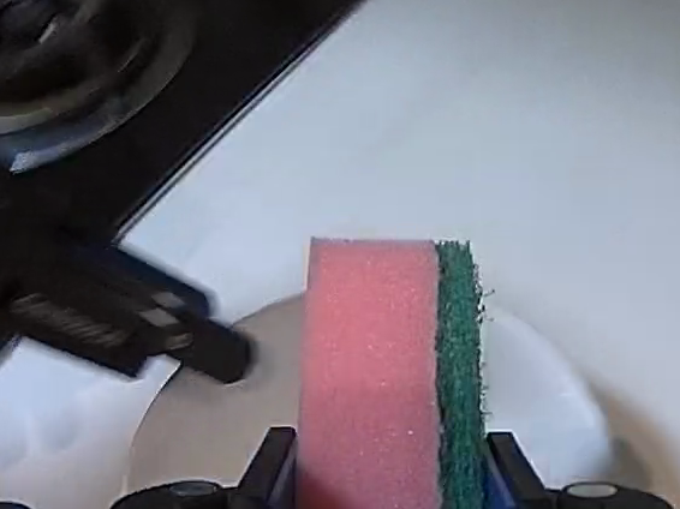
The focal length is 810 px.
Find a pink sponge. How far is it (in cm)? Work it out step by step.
Position in the image: (371, 424)
Edge pixels: (298, 450), (437, 450)
Apparent span = 437 − 298 = 139 px
Physical span ≈ 2.3 cm
Depth = focal length × physical span / apparent span = 810 × 2.3 / 139 = 13.4 cm
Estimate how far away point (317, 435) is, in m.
0.134
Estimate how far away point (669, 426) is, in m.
0.302
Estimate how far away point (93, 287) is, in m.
0.202
